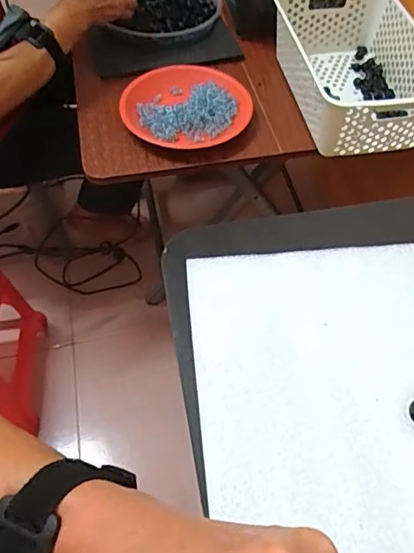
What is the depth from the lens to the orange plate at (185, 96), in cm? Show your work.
Edge pixels: (118, 108), (253, 108)
Real size across the line of sight ≈ 21.1 cm
Size in pixels = 253 − 118 = 135 px
Focal length ≈ 520 px
Depth = focal length × real size ÷ size in pixels = 520 × 21.1 ÷ 135 = 81.3 cm
